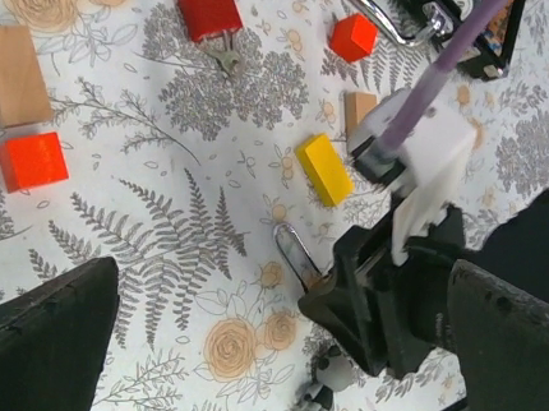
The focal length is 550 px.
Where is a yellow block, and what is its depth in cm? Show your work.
Position in the image: (318, 158)
Edge pixels: (308, 139), (343, 200)
Size in pixels = sqrt((343 - 308)^2 + (200 - 139)^2) = 70 px
Physical size ≈ 5.3 cm
Depth = focal length * physical size / size in pixels = 550 * 5.3 / 70 = 41.6 cm
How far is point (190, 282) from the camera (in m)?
0.344
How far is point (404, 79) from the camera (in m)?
0.484
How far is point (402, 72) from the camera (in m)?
0.483
